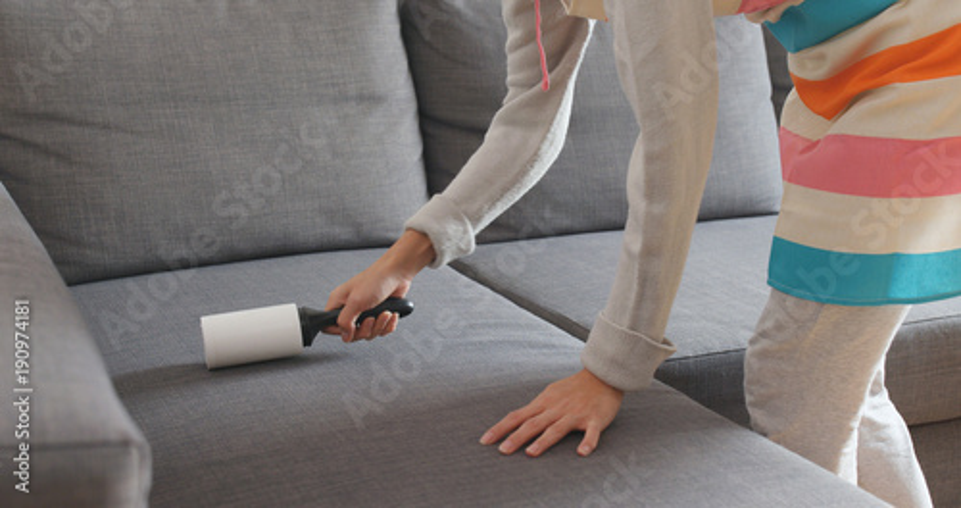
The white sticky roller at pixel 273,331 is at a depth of 1.55 m.
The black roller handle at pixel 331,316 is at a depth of 1.55 m.
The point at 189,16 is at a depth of 1.94 m.
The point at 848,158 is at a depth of 1.38 m.
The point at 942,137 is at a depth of 1.37 m.
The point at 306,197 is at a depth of 1.97 m.
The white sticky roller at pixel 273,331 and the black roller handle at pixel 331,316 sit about 0.06 m from each other.
